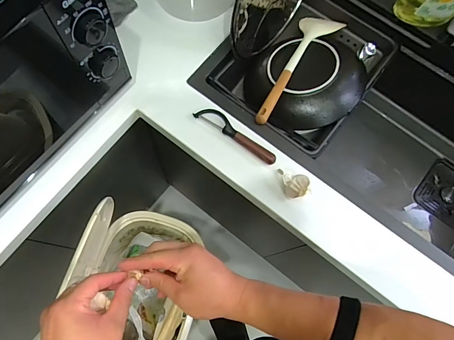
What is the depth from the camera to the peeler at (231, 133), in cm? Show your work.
Edge pixels: (200, 110), (276, 159)
True span across the view: about 15.9 cm
Span in the image = sqrt((276 - 200)^2 + (159 - 110)^2) = 90 px
Focal length: about 340 px
Distance from the camera = focal length * true span / span in the image = 340 * 15.9 / 90 = 60.1 cm
